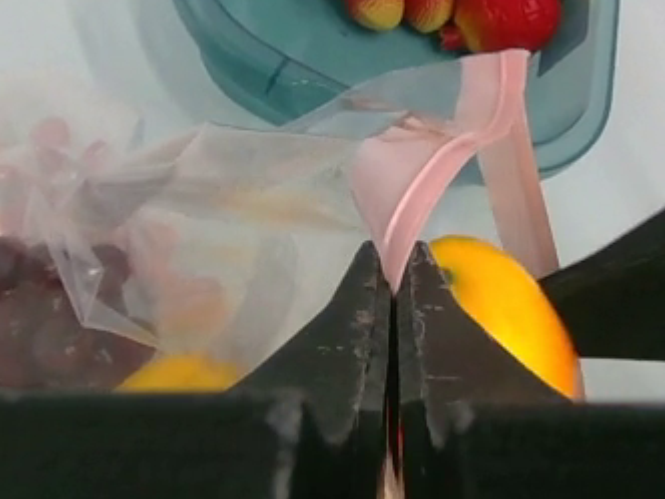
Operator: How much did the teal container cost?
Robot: I can't tell its price from the photo.
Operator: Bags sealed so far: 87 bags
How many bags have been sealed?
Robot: 87 bags.
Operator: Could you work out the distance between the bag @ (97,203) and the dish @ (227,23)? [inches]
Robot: It comes to 4.0 in.
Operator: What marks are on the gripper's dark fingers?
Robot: Pale scuffs and scratches.
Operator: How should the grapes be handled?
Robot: Gently, without squeezing them.
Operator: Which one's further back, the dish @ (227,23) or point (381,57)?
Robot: Farther: point (381,57)
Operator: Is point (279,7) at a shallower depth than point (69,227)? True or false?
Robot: False.
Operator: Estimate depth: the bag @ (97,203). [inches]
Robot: Close to 14.4 in.
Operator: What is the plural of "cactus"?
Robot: The plural of "cactus" is "cacti" or "cactuses".
